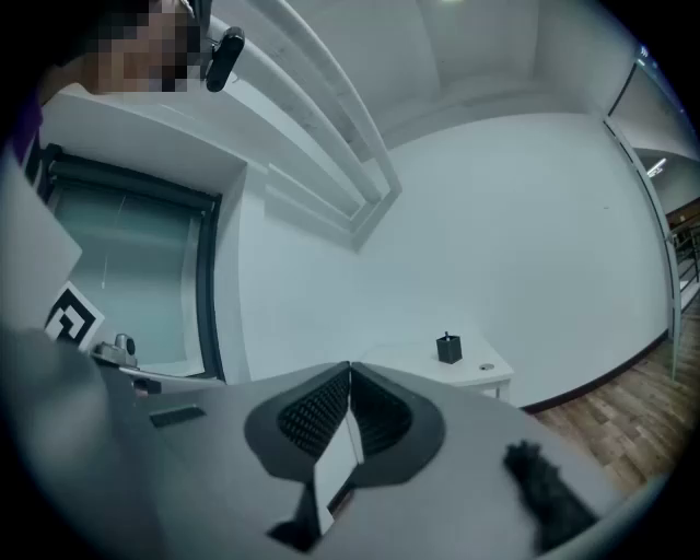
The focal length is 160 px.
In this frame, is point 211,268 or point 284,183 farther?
point 284,183

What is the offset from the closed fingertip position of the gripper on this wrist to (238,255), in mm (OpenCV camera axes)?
(-374, -136, 389)

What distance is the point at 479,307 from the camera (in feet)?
3.264

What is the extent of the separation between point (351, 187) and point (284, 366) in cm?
139.2

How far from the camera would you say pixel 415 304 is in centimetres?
122.3

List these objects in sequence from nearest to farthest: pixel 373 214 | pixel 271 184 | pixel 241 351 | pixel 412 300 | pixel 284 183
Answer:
pixel 241 351 → pixel 271 184 → pixel 284 183 → pixel 412 300 → pixel 373 214

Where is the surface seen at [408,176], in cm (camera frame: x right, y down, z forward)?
(51.8, -93.4, 130.7)

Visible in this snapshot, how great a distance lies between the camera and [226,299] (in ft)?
1.723

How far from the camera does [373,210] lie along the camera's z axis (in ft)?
4.759

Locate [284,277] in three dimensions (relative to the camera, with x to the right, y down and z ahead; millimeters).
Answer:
(-306, -12, 731)

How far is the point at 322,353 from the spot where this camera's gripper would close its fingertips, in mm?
795

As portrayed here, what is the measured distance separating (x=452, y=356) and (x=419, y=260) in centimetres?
75.0

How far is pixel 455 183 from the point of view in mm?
1112

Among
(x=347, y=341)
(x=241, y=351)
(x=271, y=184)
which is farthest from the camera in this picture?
(x=347, y=341)

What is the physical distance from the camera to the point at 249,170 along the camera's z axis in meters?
0.585

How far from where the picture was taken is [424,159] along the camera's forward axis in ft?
4.065

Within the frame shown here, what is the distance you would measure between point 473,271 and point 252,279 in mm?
1329

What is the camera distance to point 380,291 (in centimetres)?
137.0

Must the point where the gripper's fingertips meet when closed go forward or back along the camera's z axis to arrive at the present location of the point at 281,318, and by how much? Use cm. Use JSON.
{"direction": "forward", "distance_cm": 55.5}

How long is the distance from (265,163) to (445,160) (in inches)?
56.25

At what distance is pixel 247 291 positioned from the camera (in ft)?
1.629

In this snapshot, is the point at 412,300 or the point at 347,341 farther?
the point at 412,300

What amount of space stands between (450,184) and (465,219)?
337mm

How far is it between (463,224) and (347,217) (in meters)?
1.017

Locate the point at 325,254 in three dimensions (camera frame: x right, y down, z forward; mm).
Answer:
(-169, -167, 1064)

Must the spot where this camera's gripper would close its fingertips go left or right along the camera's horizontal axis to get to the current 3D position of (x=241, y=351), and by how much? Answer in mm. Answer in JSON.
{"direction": "left", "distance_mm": 351}
